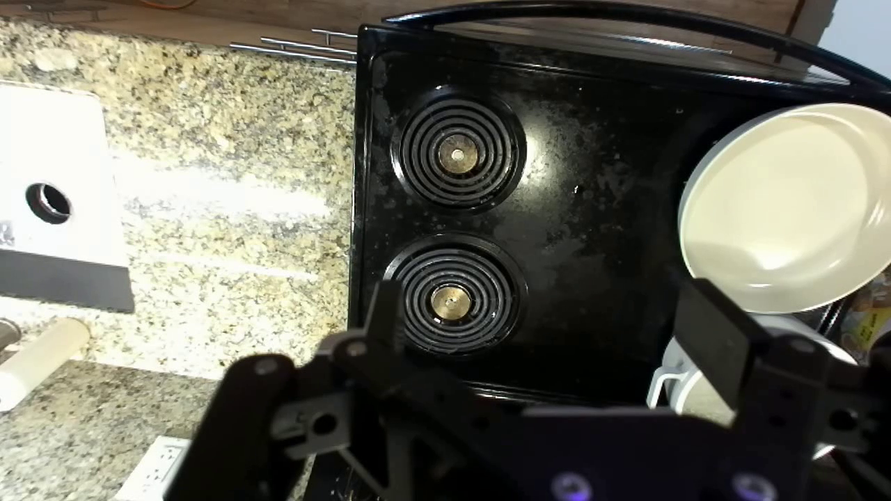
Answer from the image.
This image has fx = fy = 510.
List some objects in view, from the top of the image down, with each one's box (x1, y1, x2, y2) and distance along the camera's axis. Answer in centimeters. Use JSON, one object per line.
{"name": "black electric stove", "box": [349, 26, 886, 404], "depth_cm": 74.4}
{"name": "cream frying pan", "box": [679, 103, 891, 313], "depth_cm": 71.7}
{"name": "white pot", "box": [647, 315, 856, 459], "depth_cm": 71.9}
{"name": "white paper towel roll", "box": [0, 318, 90, 412], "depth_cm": 83.1}
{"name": "white power outlet", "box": [113, 436, 191, 501], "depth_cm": 77.1}

